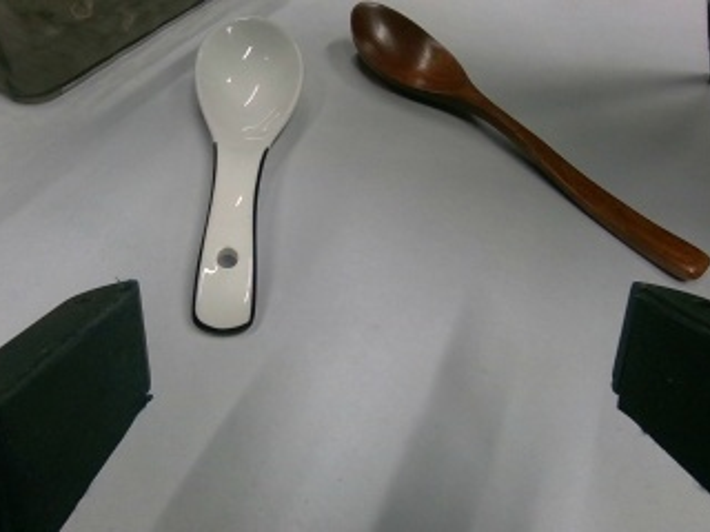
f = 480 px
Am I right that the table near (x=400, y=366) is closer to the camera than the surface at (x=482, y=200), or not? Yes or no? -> yes
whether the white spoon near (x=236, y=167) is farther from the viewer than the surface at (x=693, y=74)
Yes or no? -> no
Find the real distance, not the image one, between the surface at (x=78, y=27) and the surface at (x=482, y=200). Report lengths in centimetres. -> The distance is about 16.7 cm.
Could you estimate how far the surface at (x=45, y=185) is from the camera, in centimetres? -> The camera is 15.6 cm from the surface at (x=45, y=185).
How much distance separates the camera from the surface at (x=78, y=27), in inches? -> It's 7.0 in away.
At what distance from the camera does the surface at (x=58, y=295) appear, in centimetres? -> I'd estimate 13.3 cm.
